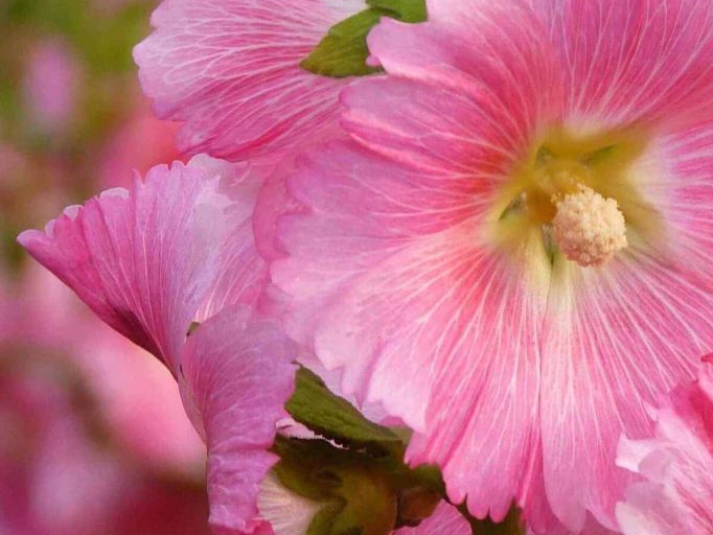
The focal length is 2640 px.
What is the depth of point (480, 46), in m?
0.378
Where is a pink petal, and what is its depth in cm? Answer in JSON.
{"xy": [239, 534], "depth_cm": 38.3}
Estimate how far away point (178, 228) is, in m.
0.410
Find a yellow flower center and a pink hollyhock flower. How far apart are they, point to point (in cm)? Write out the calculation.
Yellow flower center: at (574, 199), depth ≈ 40.8 cm
Pink hollyhock flower: at (598, 191), depth ≈ 42.2 cm
Difference across the image ≈ 0.4 cm
Depth difference = 42.2 − 40.8 = 1.4 cm
Distance = √(difference across the image² + depth difference²) = √(0.4² + 1.4²) = 1.5 cm
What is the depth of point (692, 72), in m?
0.397
